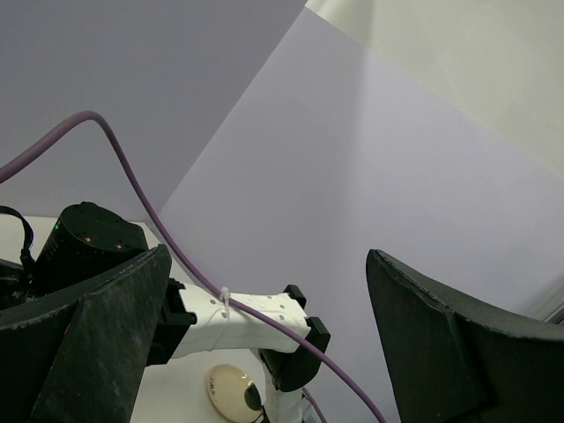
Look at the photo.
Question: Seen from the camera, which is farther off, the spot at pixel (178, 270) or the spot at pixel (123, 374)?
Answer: The spot at pixel (178, 270)

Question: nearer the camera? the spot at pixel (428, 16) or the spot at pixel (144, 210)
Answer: The spot at pixel (428, 16)

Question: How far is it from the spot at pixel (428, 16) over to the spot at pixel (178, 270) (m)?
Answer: 1.040 m

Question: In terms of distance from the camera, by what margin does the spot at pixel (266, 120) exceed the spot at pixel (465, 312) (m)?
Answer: 1.008 m

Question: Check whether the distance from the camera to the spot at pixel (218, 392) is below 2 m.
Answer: Yes

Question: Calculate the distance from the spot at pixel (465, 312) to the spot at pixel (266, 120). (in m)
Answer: 1.060 m

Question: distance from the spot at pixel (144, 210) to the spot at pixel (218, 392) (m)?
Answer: 0.651 m

